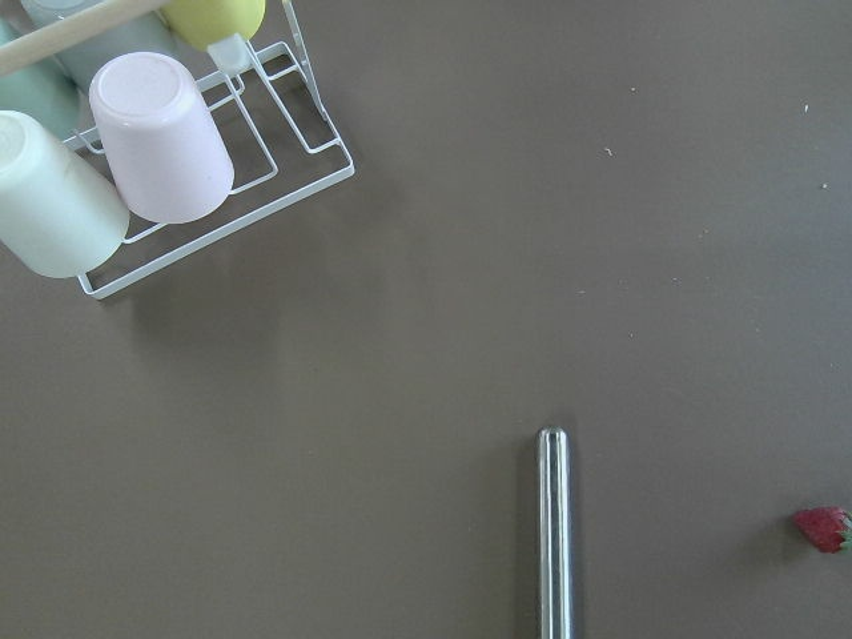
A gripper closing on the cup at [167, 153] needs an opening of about 6.5 cm.
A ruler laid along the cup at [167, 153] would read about 10.2 cm.
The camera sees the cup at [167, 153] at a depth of 36.0 cm.
